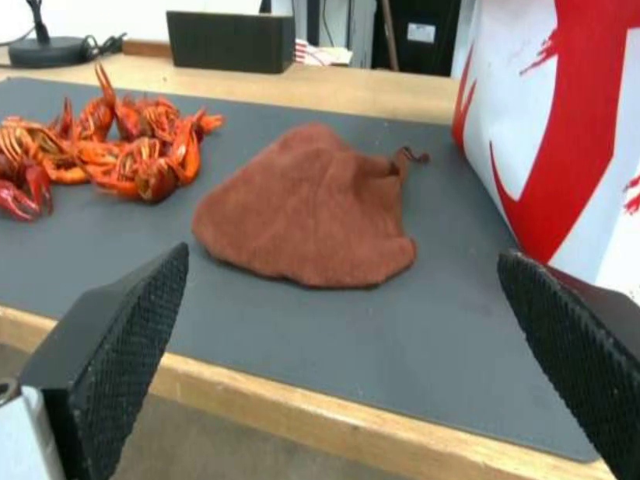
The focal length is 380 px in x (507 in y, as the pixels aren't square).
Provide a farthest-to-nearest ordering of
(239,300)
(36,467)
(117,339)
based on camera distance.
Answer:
(239,300) → (117,339) → (36,467)

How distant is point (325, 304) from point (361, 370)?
0.157 feet

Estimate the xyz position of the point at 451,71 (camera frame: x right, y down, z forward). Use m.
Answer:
(0.914, -0.877, 2.640)

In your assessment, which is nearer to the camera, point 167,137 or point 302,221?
point 302,221

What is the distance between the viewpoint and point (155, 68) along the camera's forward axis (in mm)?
742

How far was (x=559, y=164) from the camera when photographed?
241 mm

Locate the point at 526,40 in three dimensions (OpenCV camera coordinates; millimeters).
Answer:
(148, -108, 273)

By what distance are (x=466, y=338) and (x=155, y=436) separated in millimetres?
1057

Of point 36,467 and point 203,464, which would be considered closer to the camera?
point 36,467

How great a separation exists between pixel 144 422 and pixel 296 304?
1.04 m

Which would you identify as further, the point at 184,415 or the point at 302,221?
the point at 184,415

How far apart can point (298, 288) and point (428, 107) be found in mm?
416

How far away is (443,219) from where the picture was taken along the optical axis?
335mm

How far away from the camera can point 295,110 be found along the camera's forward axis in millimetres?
550

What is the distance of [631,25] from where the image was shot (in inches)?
7.62

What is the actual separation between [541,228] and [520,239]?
33 mm

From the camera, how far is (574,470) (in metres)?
0.17

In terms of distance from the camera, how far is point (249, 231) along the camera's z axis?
261mm

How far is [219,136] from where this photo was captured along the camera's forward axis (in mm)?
465

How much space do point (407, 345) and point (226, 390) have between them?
0.348ft

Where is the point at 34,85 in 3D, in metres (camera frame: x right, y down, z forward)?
(-0.483, -0.198, 0.622)

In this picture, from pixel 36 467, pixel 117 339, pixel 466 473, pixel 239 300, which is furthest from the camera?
pixel 239 300

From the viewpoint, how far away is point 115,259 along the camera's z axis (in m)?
0.28
